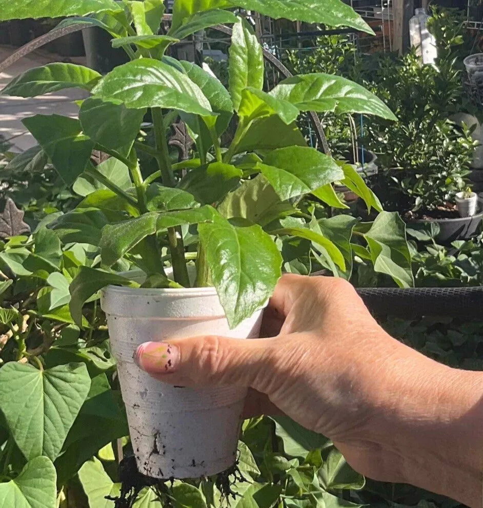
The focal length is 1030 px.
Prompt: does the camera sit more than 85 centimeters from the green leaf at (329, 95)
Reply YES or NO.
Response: NO

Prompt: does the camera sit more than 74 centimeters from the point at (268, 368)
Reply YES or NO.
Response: NO

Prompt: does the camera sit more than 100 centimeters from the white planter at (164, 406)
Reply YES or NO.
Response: NO

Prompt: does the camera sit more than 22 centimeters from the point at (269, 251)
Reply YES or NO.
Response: YES

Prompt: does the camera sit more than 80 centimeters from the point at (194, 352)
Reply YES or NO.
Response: NO

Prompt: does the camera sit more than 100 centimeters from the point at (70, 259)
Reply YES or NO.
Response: NO

